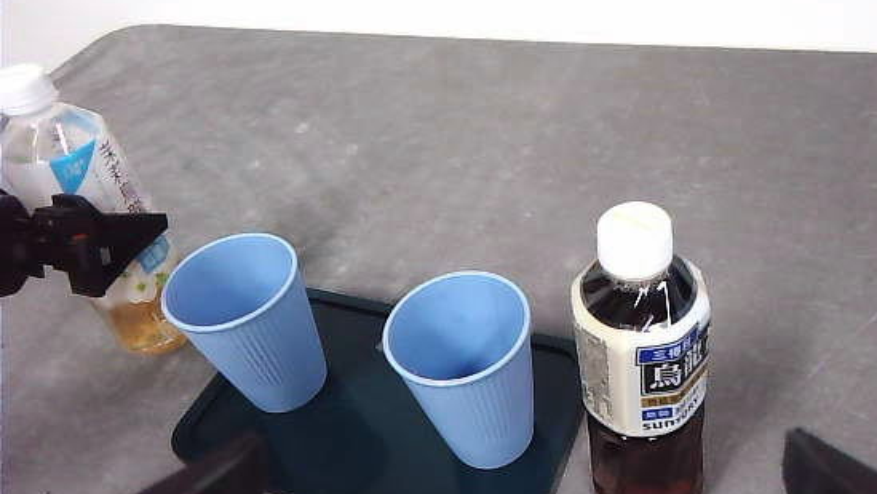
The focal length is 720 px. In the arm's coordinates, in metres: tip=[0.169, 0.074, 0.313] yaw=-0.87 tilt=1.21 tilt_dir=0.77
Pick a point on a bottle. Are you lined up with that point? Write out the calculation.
Bottle: at (74, 171)
Where the gripper would land if it went straight down: below the image
Error right in the image ≈ -0.299 m
Error up in the image ≈ 0.305 m
Image right, in the arm's axes = (cos(yaw), sin(yaw)) = (cos(-0.87), sin(-0.87)) = (0.645, -0.764)
Image up, in the arm's axes = (-sin(yaw), cos(yaw)) = (0.764, 0.645)
Move = error right × image right + error up × image up = -0.299 × (0.645, -0.764) + 0.305 × (0.764, 0.645) = (0.040, 0.425) m
Goal = tip + move = (0.169, 0.074) + (0.040, 0.425) = (0.209, 0.499) m
Length of the move = √(0.040² + 0.425²) = 0.427 m
Lined up (within 0.02 m)? 0.427 ≥ 0.02, so no
